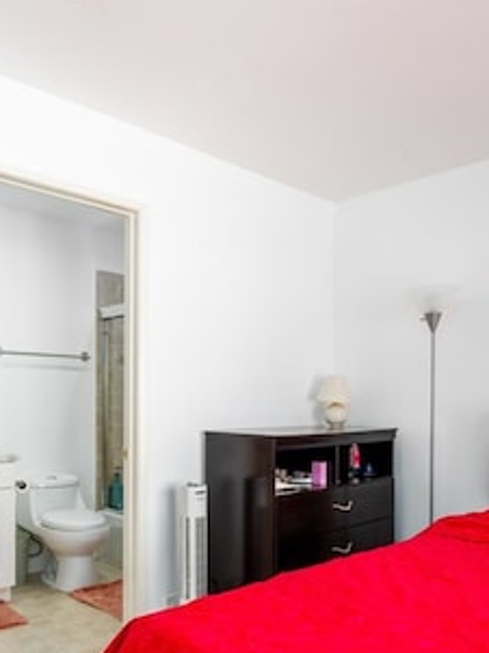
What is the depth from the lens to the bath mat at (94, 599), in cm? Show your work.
Edges: (70, 595), (123, 595)
Actual span parallel to the image plane ≈ 31.4 cm
Apparent span = 123 − 70 = 53 px
Focal length ≈ 640 px
Depth = focal length × actual span ÷ apparent span = 640 × 31.4 ÷ 53 = 379.2 cm
